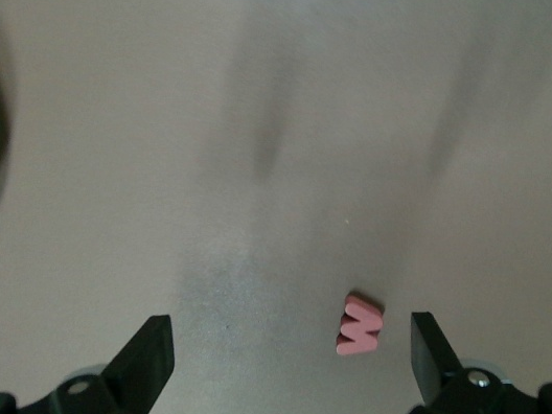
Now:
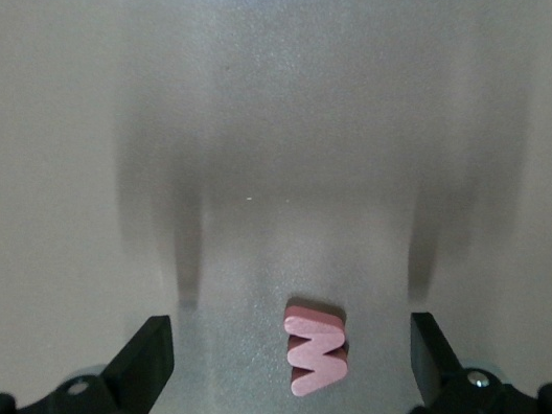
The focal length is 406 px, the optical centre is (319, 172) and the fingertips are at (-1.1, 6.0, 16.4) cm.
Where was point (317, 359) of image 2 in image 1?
[359, 334]
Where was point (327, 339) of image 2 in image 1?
[370, 323]
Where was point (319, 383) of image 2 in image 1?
[355, 349]
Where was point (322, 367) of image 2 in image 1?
[361, 340]
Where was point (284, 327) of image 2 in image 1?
[345, 309]
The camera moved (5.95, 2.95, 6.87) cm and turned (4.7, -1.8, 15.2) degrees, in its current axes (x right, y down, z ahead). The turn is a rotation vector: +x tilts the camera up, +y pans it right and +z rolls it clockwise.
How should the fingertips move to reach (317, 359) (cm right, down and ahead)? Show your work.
Same point in image 1: (359, 334)
Lens distortion: small
Corrected for the turn = (359, 334) rotated by (-4.7, 1.8, -15.2) degrees = (421, 356)
Parallax in x = 421 - 317 = 104 px
Pixels from centre = 421 - 319 = 102 px
Depth = (focal length * move right - pixels from centre * move ahead) / parallax = (406 * 5.95 - 102 * 6.87) / 104 = (2415.7 - 700.74) / 104 = 1714.96 / 104 = 16.5 cm
Right of the camera = (x - centre x) * depth / focal length = (317 - 319) * 16.5 / 406 = -0.1 cm
Down from the camera = (y - centre y) * depth / focal length = (359 - 172) * 16.5 / 406 = 7.6 cm
Offset = (right, down, depth) - fingertips = (-0.1, 7.6, 16.5) - (-1.1, 6.0, 16.4) = (1.0, 1.6, 0.1) cm
Between the fingers? maybe
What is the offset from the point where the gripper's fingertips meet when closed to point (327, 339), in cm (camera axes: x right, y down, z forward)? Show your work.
Same point in image 1: (370, 323)
Lens distortion: small
Corrected for the turn = (370, 323) rotated by (-4.7, 1.8, -15.2) degrees = (429, 341)
Parallax in x = 429 - 327 = 102 px
Pixels from centre = 429 - 319 = 110 px
Depth = (focal length * move right - pixels from centre * move ahead) / parallax = (406 * 5.95 - 110 * 6.87) / 102 = (2415.7 - 755.7) / 102 = 1660 / 102 = 16.3 cm
Right of the camera = (x - centre x) * depth / focal length = (327 - 319) * 16.3 / 406 = 0.3 cm
Down from the camera = (y - centre y) * depth / focal length = (339 - 172) * 16.3 / 406 = 6.7 cm
Offset = (right, down, depth) - fingertips = (0.3, 6.7, 16.3) - (-1.1, 6.0, 16.4) = (1.4, 0.7, -0.1) cm
Between the fingers? yes
